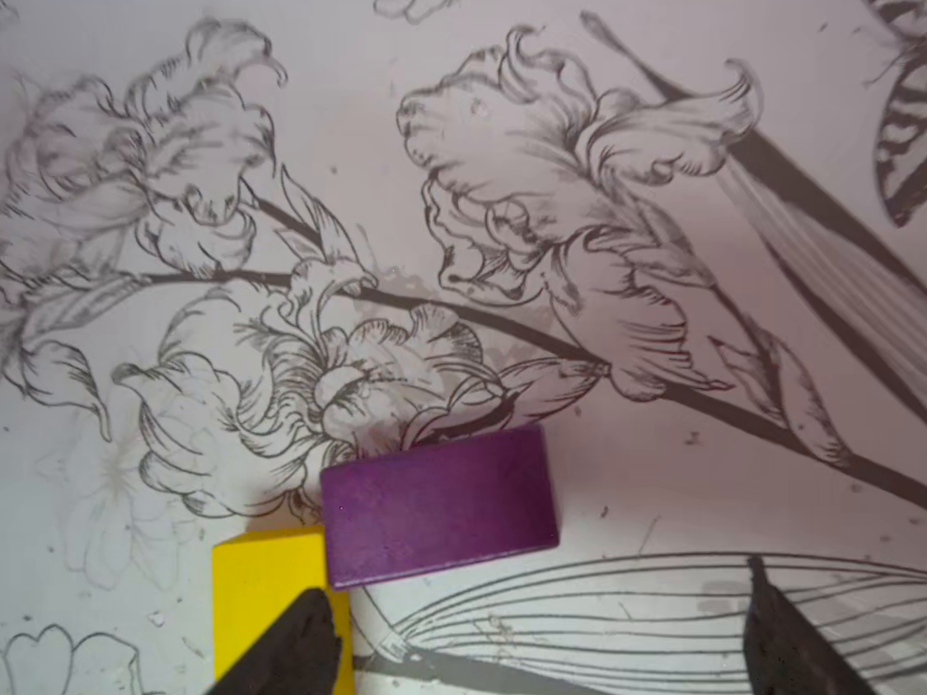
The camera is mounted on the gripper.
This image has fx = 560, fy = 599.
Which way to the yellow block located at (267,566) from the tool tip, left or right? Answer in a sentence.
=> To line up with the yellow block located at (267,566), the gripper must shift left.
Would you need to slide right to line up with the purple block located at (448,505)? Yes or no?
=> No.
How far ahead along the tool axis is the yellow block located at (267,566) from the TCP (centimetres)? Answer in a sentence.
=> The approach depth from the fingertips to the yellow block located at (267,566) is about 3.6 centimetres.
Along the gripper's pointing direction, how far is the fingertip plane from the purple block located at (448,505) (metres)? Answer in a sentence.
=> Along the gripper's pointing direction, the purple block located at (448,505) lies ahead of the fingertips by 0.043 metres.
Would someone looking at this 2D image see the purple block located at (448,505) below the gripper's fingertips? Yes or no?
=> No.
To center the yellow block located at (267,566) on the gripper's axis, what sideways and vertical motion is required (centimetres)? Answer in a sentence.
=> The sideways and vertical offset from the gripper's axis to the yellow block located at (267,566) is 7.0 centimetres left and 3.2 centimetres down.
